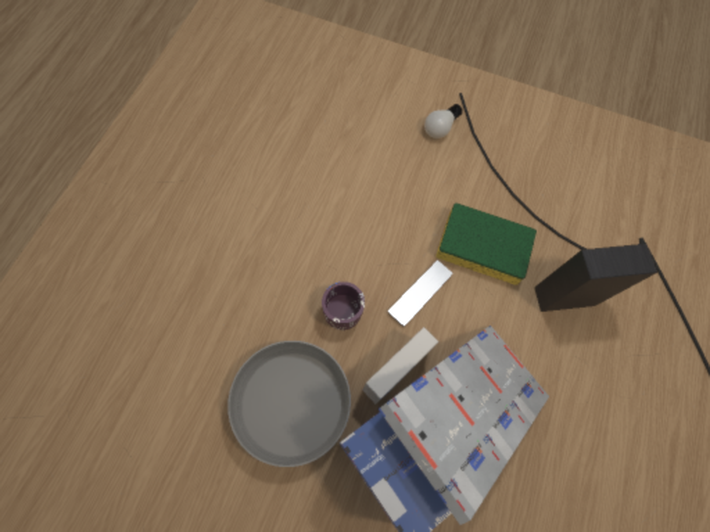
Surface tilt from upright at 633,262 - 90°
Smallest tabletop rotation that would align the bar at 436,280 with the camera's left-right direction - 47°
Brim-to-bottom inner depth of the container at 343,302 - 3 centimetres
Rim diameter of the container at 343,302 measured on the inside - 4 centimetres
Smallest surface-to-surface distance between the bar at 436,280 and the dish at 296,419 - 8 centimetres
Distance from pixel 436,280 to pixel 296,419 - 21 centimetres
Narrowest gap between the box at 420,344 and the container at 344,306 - 5 centimetres
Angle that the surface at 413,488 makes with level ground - 0°
